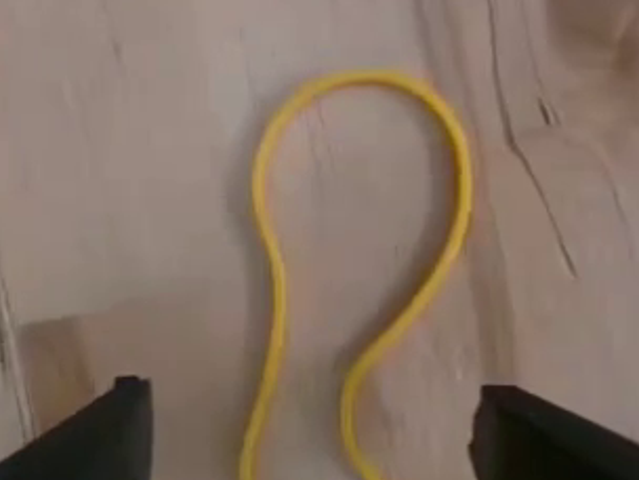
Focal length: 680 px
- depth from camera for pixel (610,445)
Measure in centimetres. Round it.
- 8 cm
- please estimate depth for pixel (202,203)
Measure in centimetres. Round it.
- 12 cm
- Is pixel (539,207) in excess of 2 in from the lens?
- yep
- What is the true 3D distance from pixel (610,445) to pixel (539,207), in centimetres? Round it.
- 5 cm
